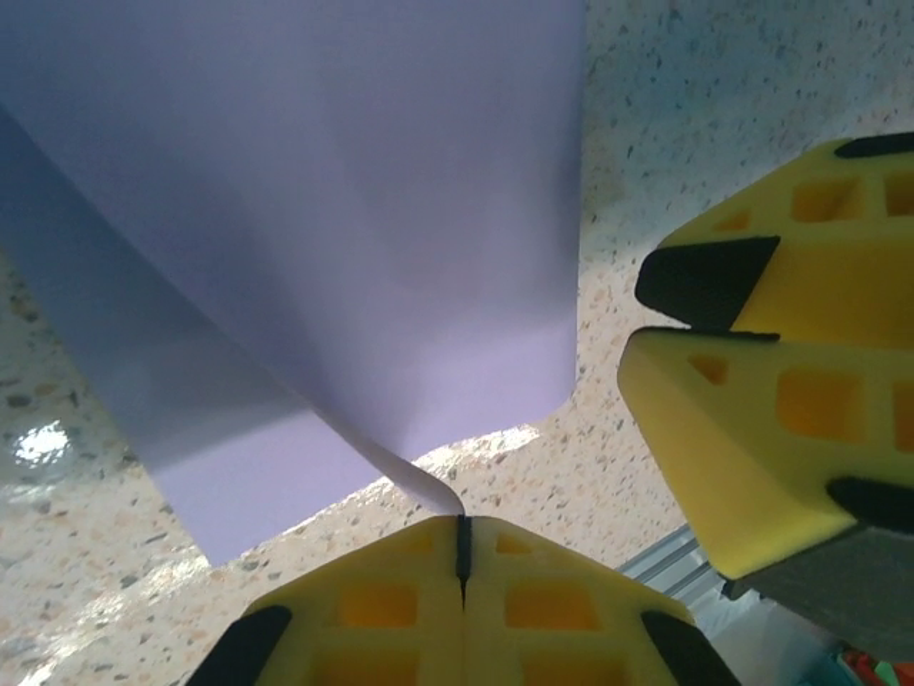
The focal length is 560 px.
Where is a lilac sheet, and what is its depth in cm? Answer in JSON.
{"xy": [334, 185], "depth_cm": 9.3}
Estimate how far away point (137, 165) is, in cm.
7.7
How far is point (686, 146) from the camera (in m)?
0.137
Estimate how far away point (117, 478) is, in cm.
9.6
